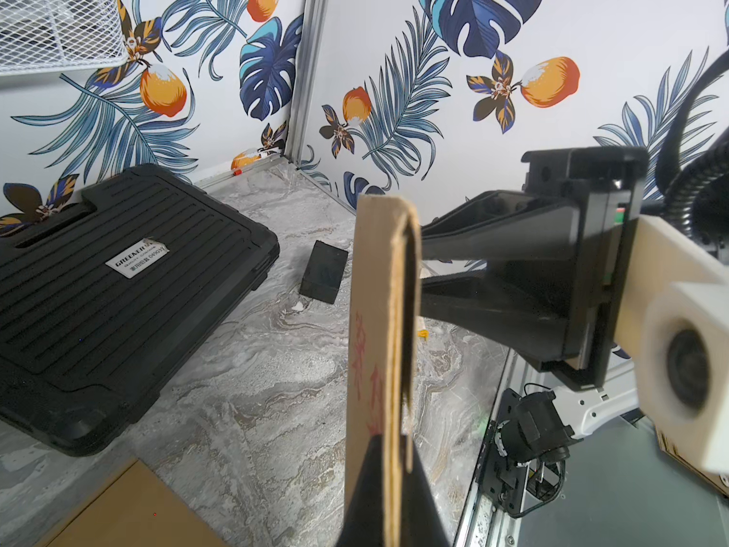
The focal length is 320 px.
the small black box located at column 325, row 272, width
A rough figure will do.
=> Roughly 7 cm
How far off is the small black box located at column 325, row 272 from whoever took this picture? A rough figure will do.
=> Roughly 62 cm
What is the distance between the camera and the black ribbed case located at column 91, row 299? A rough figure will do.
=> Roughly 40 cm
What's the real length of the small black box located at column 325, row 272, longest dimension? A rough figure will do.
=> Roughly 11 cm
